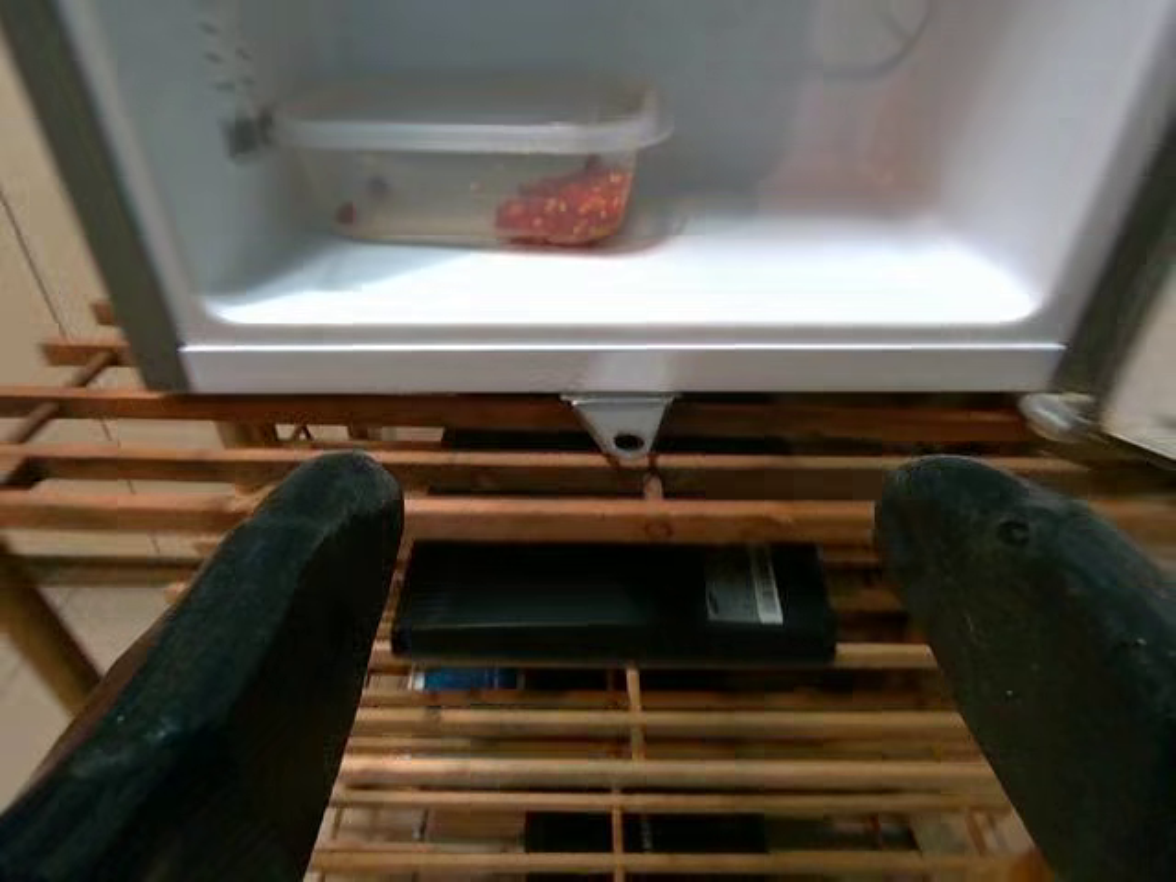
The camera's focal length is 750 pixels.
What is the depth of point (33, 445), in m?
0.305
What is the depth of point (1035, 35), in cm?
30.8
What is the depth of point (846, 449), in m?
0.343
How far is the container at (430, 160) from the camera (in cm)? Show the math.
True span ~ 16.2 cm
Edge pixels: (300, 160), (634, 160)
Span in pixels = 634 - 300 = 334 px
Depth = focal length * true span / span in pixels = 750 * 16.2 / 334 = 36.4 cm
